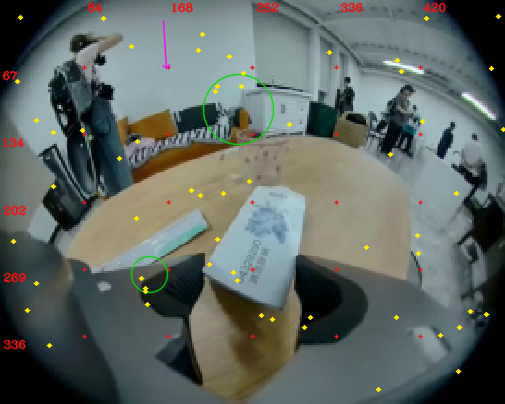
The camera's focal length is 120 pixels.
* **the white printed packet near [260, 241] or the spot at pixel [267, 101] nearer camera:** The white printed packet near [260, 241].
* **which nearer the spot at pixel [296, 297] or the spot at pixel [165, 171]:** The spot at pixel [296, 297].
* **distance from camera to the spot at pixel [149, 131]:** 38.8 inches.
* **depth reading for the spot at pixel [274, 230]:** 3.1 inches.
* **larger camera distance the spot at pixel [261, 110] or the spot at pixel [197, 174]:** The spot at pixel [261, 110].
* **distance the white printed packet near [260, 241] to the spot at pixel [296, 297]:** 3.0 inches.
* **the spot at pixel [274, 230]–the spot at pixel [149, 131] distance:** 64.3 inches.
